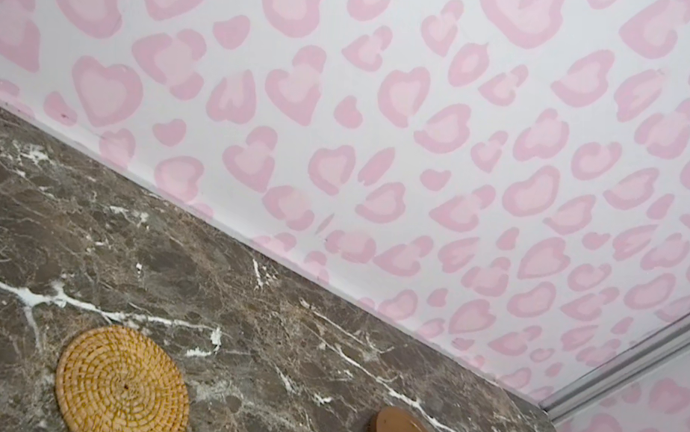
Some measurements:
| camera proximity the rattan coaster seen at 124,396 vs the spot at pixel 160,143 | The rattan coaster seen at 124,396. |
| sensor-to-spot at pixel 78,252 distance | 0.406 metres. |
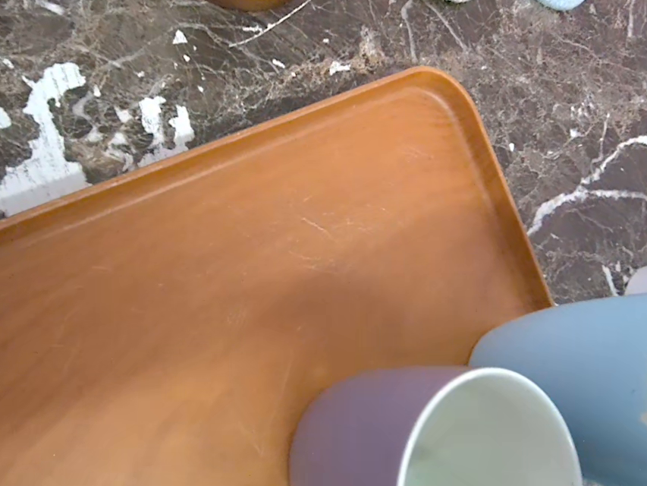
| camera proximity the lavender cup seen at 352,447 vs the spot at pixel 259,430 | The lavender cup seen at 352,447. |
| sensor-to-spot at pixel 322,216 distance | 0.258 metres. |
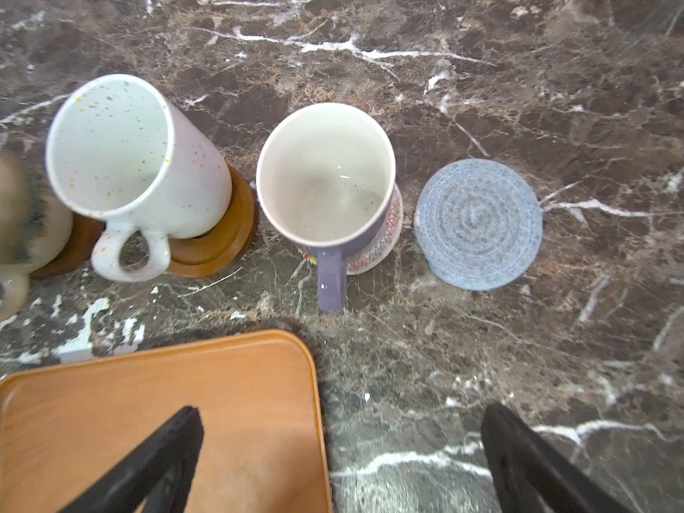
| sensor-to-grey-blue coaster seen at 479,225 distance | 0.246 metres. |
